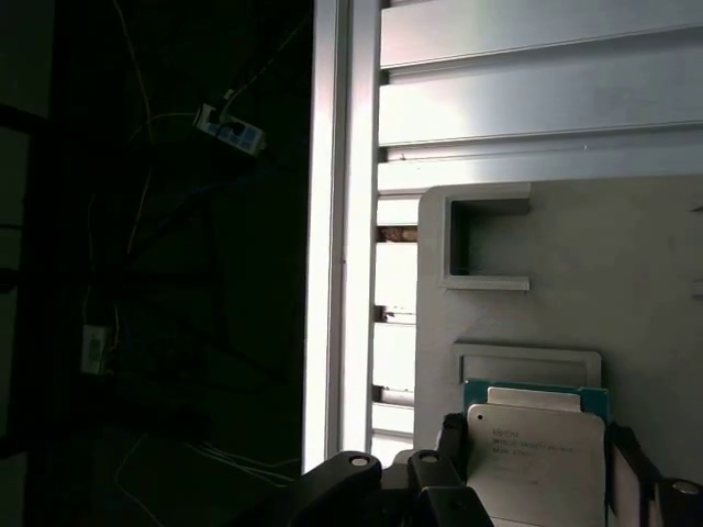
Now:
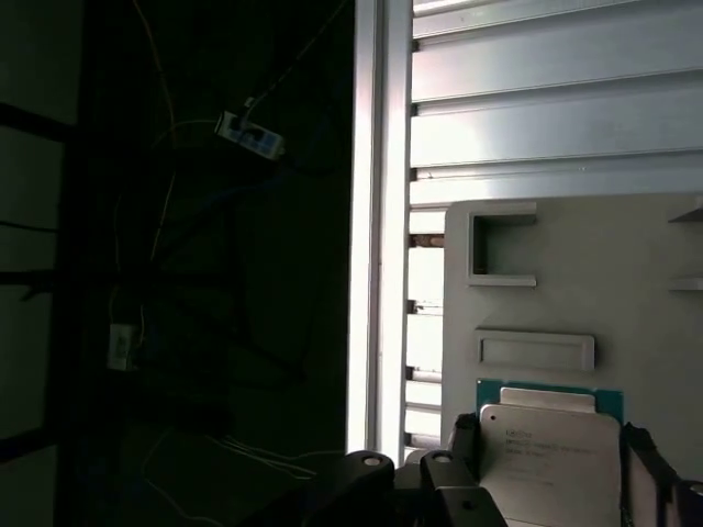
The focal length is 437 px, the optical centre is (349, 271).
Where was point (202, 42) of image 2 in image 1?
[180, 32]
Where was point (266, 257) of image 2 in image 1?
[245, 256]
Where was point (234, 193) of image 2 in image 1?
[213, 190]
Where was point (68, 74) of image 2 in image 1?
[38, 63]
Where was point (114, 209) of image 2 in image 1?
[88, 205]
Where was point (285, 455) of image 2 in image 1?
[264, 461]
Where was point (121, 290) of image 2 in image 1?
[95, 290]
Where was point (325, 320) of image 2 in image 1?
hidden
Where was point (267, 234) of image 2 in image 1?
[247, 232]
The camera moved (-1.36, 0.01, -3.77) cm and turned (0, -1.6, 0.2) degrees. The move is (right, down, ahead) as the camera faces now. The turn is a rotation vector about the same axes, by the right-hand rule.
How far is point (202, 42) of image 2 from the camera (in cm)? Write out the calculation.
Same point in image 1: (180, 32)
Lens distortion: small
Without the rotation = (180, 32) rotated by (0, 1.6, -0.2) degrees = (193, 35)
Shift in x = 193 − 202 = -9 px, too small to triangulate
Depth by eye ≈ 123.9 cm
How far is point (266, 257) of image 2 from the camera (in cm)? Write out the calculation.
Same point in image 1: (245, 256)
Lens distortion: small
Without the rotation = (245, 256) rotated by (0, 1.6, -0.2) degrees = (258, 256)
Shift in x = 258 − 266 = -8 px, too small to triangulate
Depth by eye ≈ 115.8 cm
